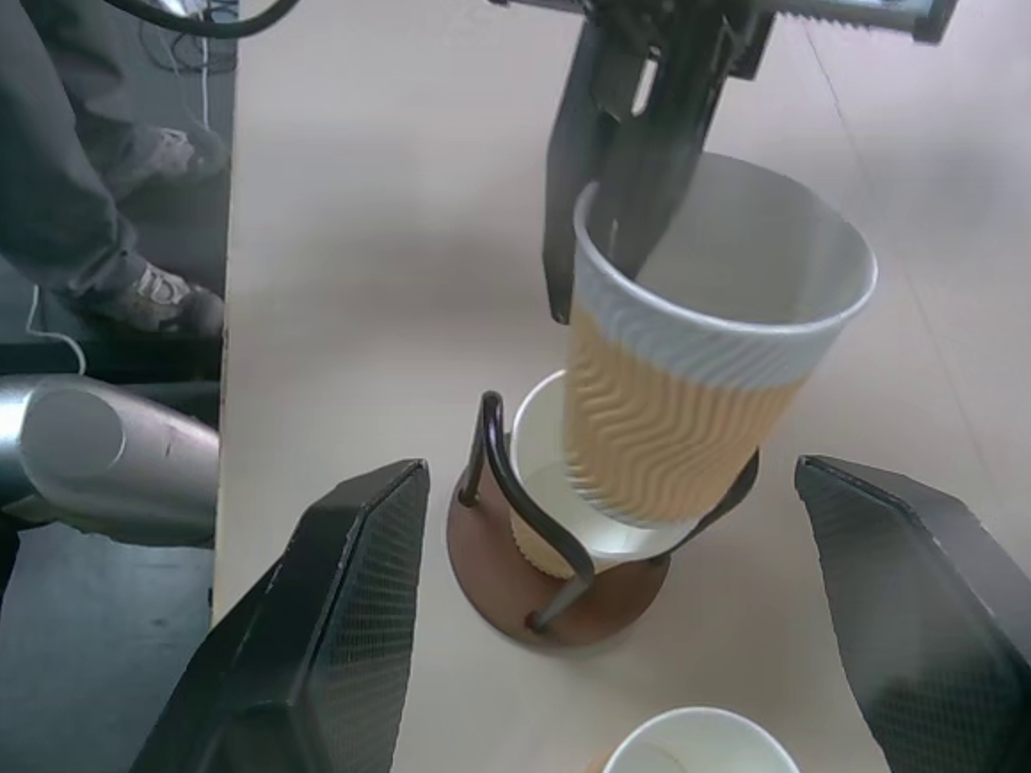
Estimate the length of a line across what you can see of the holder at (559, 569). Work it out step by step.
Physical size ~ 9.5 cm
Edges: (461, 477), (621, 627)
Apparent size = sqrt((621 - 461)**2 + (627 - 477)**2) = 219 px
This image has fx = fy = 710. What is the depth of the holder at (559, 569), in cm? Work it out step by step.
Depth = focal length * physical size / apparent size = 710 * 9.5 / 219 = 30.8 cm
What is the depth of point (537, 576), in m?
0.303
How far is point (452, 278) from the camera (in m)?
0.363
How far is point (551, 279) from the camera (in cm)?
18.7
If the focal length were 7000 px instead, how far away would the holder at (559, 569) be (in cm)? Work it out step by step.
Depth = focal length * physical size / apparent size = 7000 * 9.5 / 219 = 303.7 cm
